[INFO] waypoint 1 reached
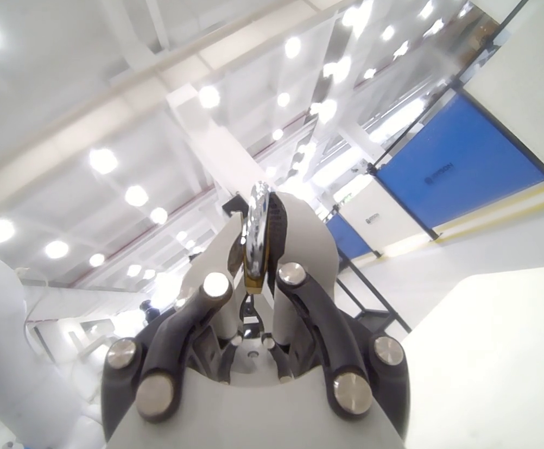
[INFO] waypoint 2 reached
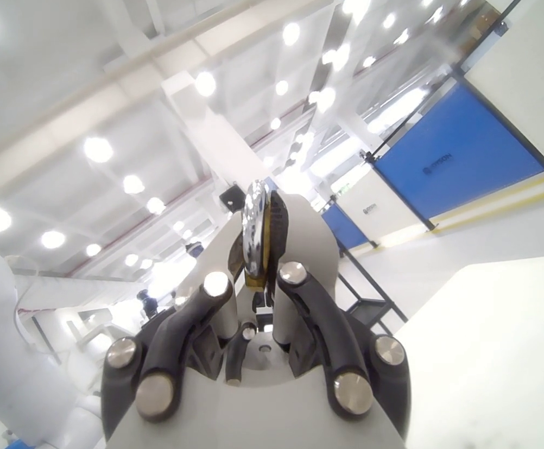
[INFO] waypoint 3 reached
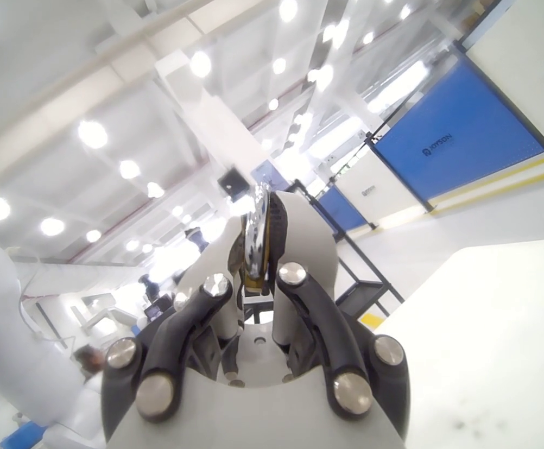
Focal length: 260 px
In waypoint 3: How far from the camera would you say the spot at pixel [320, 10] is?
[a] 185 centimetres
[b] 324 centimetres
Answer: b
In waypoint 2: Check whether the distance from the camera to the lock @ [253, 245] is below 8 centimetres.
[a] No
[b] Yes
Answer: a
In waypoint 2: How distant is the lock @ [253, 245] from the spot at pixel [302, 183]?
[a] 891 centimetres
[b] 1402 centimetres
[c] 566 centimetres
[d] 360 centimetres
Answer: c
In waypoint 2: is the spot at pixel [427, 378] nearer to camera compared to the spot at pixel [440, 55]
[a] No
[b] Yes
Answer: b
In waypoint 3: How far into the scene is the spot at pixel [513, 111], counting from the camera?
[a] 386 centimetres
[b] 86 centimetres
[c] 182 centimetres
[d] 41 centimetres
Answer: c
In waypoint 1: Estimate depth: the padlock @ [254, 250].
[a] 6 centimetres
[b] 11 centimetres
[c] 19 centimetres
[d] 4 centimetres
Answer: b
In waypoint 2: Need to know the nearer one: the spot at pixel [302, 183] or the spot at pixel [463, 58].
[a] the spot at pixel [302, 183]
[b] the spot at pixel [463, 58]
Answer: b
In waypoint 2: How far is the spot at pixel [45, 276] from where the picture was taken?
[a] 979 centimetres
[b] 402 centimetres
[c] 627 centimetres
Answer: b
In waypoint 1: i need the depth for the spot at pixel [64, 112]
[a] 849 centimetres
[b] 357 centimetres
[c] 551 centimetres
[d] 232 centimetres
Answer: d
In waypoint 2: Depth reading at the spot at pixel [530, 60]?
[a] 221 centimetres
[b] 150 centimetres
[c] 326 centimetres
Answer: b
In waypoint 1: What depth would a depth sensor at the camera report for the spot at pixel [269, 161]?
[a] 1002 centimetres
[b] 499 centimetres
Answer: b
